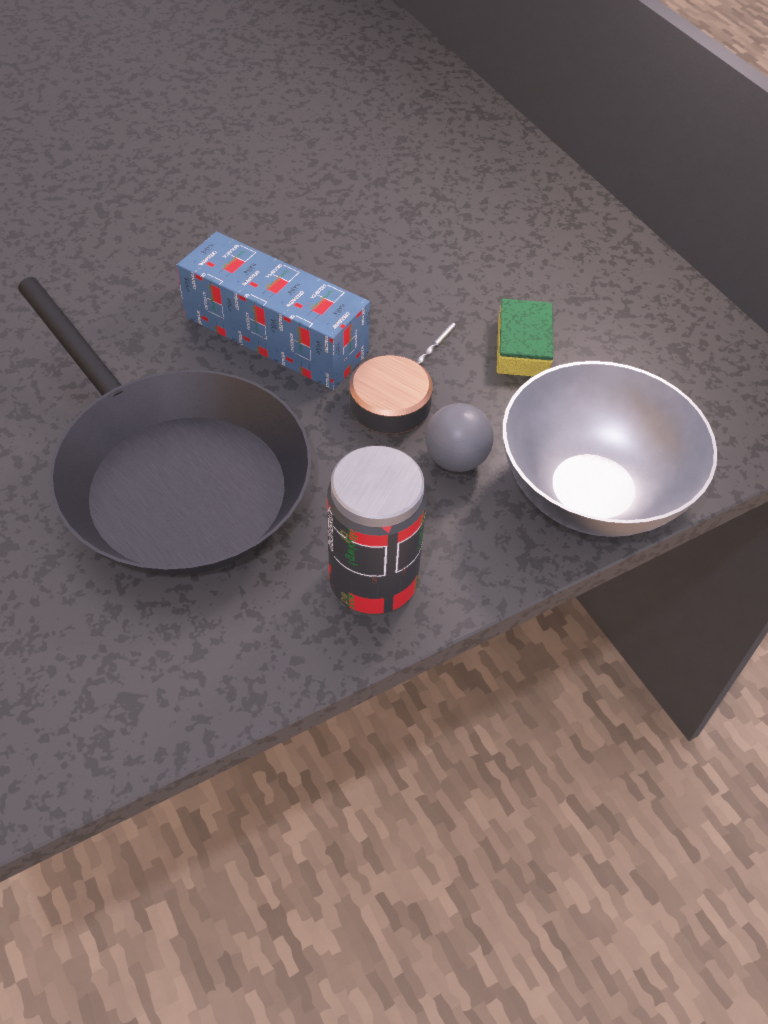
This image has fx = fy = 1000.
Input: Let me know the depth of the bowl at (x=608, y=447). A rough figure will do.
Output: ~101 centimeters
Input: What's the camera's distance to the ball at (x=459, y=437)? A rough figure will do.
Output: ~94 centimeters
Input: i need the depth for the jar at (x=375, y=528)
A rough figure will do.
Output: ~79 centimeters
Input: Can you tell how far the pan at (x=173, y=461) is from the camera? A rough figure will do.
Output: ~98 centimeters
